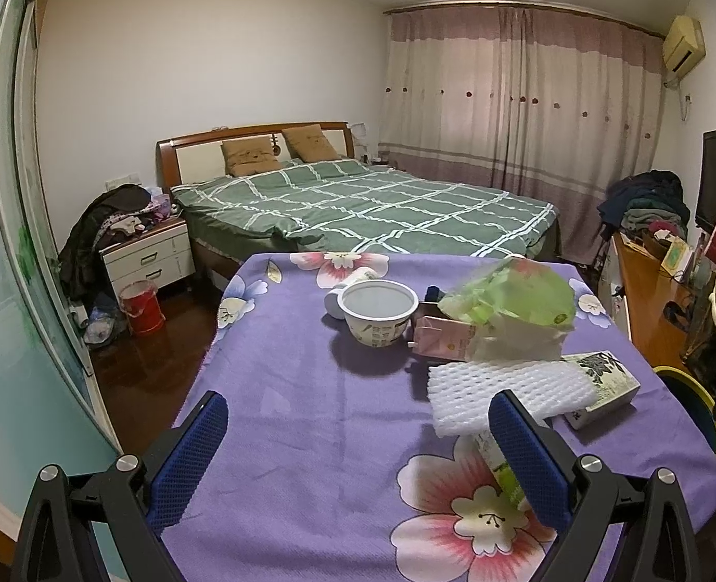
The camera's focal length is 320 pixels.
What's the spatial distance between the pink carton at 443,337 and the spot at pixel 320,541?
21.8 cm

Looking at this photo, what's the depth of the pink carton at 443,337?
30.9 cm

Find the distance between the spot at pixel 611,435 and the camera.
23.6 cm

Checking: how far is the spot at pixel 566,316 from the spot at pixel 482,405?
16.8 cm

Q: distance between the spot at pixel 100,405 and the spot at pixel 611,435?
167.8 cm

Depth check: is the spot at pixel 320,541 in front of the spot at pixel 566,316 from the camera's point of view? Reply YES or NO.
YES

